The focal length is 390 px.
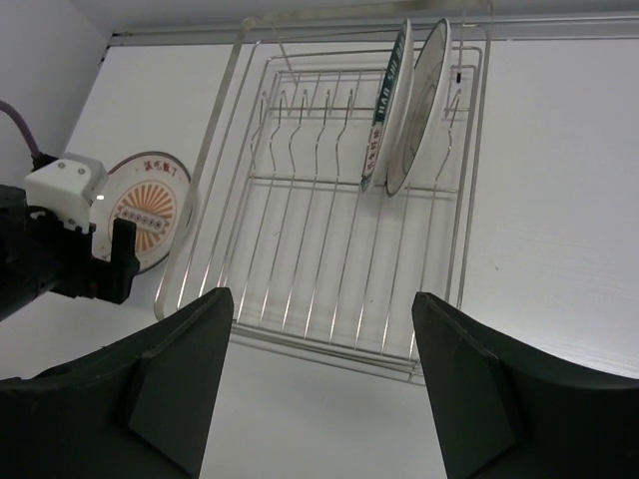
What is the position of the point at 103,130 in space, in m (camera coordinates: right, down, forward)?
(-0.393, -0.201, 0.684)

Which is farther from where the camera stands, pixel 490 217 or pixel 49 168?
pixel 490 217

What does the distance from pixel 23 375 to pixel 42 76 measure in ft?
1.806

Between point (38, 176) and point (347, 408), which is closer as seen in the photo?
point (38, 176)

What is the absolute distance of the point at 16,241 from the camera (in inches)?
12.81

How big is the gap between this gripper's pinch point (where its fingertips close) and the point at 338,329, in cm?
32.3

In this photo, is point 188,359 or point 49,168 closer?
point 188,359

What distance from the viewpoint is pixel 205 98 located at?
0.634 m

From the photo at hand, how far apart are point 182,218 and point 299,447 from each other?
31.8cm

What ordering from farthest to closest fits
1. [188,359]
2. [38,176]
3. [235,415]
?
1. [235,415]
2. [38,176]
3. [188,359]

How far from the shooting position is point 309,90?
0.577 meters

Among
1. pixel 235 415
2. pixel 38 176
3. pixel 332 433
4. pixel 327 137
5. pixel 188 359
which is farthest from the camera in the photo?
pixel 327 137

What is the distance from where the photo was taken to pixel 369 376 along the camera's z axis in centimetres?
43.7

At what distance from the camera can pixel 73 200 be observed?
0.377 m

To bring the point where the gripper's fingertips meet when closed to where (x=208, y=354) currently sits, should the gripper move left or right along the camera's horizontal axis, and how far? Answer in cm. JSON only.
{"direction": "left", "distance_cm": 3.4}

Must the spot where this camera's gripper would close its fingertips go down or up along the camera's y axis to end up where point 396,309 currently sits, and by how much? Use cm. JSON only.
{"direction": "down", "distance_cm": 5.3}

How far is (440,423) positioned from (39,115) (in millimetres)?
917

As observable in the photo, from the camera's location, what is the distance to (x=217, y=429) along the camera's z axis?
469mm

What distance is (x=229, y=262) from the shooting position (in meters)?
0.529

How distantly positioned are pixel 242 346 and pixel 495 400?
1.462ft

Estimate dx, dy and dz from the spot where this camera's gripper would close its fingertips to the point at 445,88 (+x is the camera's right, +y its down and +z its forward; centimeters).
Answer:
(10.2, -15.2, 17.8)

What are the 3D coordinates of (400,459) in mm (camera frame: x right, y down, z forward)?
(77, 223, 404)

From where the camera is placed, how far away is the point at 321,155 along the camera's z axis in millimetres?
537

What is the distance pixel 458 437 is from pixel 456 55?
0.539 metres

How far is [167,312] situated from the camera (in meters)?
0.536

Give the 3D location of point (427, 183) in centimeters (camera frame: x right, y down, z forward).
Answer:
(12.4, -7.5, 48.3)

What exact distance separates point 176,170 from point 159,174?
1.35 inches
